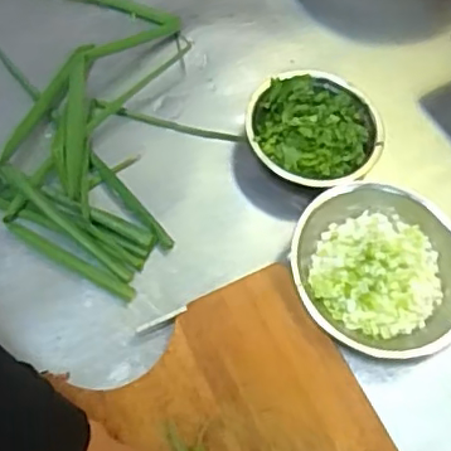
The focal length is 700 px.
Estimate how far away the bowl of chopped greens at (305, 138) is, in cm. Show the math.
Edges: (244, 130), (381, 130)
True size ≈ 12.9 cm
Size in the image = 381 - 244 = 137 px
Depth = focal length * true size / size in the image = 700 * 12.9 / 137 = 65.9 cm
